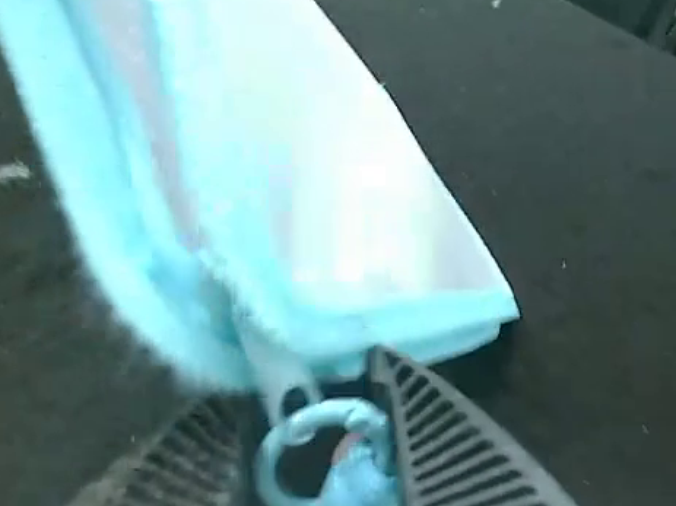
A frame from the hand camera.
The picture puts the point at (16,317) at a depth of 0.228 m.
The point at (628,420) lies at roughly 0.235 m from the camera.
The point at (491,185) has a depth from the camera of 0.302 m.
The estimated depth of the point at (406,432) from the camera is 0.104 m.
Of the point at (592,26) and the point at (593,266), the more remote from the camera is the point at (592,26).
Relative to the camera, the point at (183,480) sits at a depth of 0.095 m.
